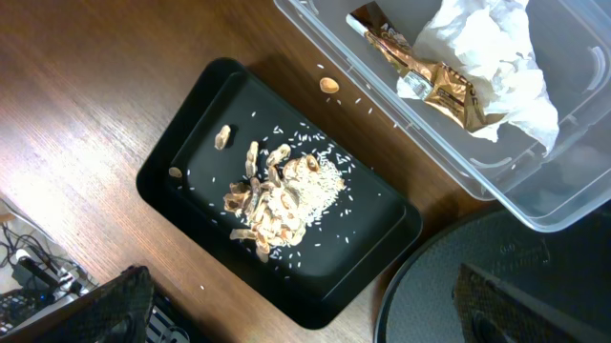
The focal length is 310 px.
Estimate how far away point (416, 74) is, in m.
0.283
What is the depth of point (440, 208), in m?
0.340
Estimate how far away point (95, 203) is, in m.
0.404
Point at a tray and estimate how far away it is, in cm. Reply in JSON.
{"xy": [310, 290], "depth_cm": 38.1}
